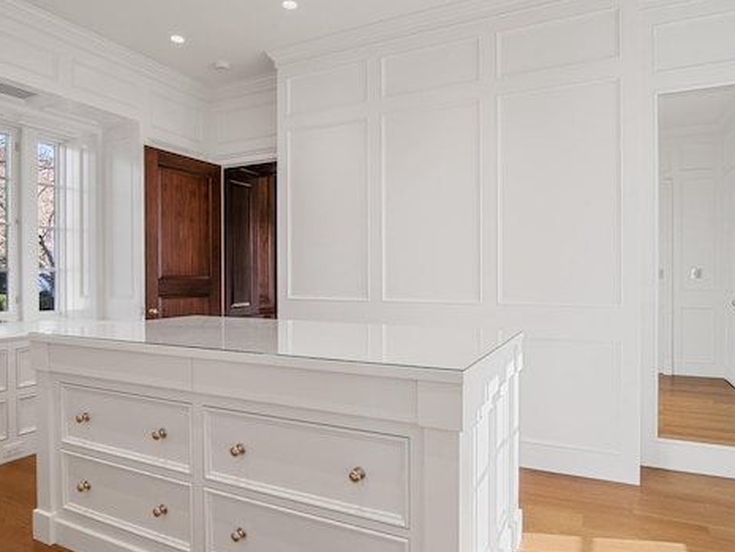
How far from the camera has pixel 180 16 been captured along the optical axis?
364 cm

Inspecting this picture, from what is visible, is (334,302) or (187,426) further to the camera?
(334,302)

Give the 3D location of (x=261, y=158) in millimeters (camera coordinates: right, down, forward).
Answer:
(-941, -1047, 4678)

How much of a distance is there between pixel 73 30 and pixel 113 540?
11.3 feet

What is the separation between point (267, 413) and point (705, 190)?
2899 millimetres

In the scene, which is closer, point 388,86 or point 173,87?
point 388,86

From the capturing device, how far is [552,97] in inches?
123

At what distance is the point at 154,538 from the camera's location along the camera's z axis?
1970 millimetres

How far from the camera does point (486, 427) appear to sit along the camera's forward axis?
63.9 inches

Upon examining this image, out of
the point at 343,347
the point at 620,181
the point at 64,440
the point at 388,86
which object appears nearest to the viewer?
the point at 343,347

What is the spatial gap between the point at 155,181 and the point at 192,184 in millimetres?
427

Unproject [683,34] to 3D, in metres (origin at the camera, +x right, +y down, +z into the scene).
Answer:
(1.94, -1.48, 3.07)

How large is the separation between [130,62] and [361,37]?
6.26ft

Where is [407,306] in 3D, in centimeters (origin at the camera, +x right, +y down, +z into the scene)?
(29, 21, 362)

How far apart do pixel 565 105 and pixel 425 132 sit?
926 mm

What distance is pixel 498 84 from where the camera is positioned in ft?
10.8

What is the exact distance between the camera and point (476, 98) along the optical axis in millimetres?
3368

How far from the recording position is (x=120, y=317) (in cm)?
440

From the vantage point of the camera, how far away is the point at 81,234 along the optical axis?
14.8ft

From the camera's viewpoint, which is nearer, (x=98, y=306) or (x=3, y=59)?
(x=3, y=59)

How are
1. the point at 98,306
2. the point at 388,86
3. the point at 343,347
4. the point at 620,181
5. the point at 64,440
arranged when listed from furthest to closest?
the point at 98,306, the point at 388,86, the point at 620,181, the point at 64,440, the point at 343,347

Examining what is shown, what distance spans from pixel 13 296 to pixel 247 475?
3.37 m

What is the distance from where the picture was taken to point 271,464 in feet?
5.54
